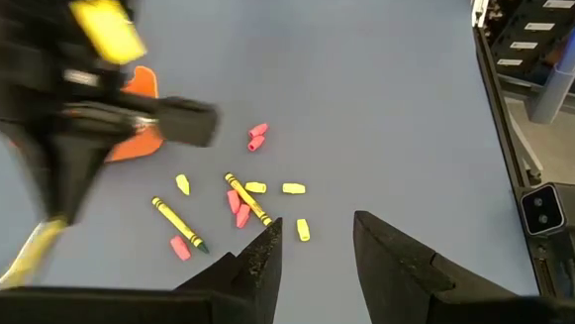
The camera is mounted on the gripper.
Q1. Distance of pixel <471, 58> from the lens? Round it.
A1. Approximately 46 cm

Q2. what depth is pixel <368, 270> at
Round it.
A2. Approximately 9 cm

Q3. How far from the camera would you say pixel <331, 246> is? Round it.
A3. Approximately 34 cm

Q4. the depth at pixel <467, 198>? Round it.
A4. Approximately 36 cm

